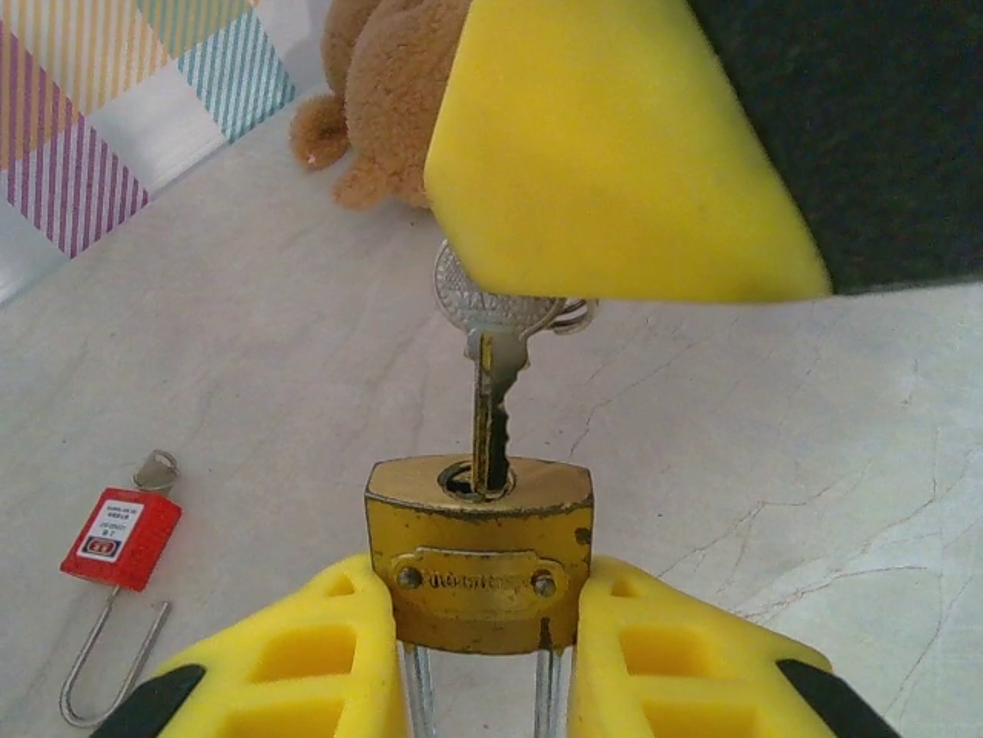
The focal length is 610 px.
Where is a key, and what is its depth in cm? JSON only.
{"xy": [499, 323], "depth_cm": 7.7}
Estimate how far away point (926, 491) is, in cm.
23.8
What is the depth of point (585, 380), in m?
0.309
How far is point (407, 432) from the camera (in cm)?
31.8
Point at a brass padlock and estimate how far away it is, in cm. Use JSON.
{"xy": [486, 577], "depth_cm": 8.2}
